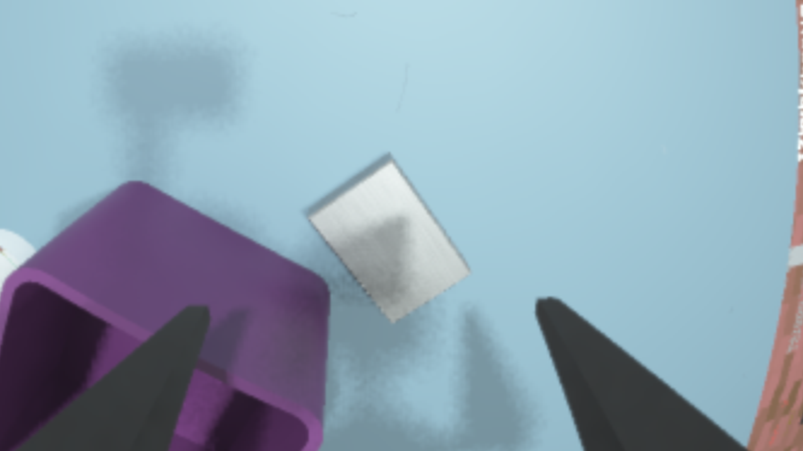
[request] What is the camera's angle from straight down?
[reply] 21°
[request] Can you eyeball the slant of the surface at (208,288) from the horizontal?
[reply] 90°
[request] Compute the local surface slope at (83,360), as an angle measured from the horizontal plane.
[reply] 0°
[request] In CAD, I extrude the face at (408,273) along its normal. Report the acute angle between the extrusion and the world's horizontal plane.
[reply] 90°
